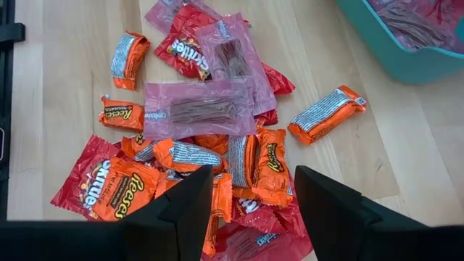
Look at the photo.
Prompt: Counting everything to the gripper's right as seen by the camera, is the orange candy at column 123, row 114 one of the things counted?
Response: no

Prompt: Does the part of the teal bowl at column 416, row 67 fall inside the left half of the frame?
Response: no

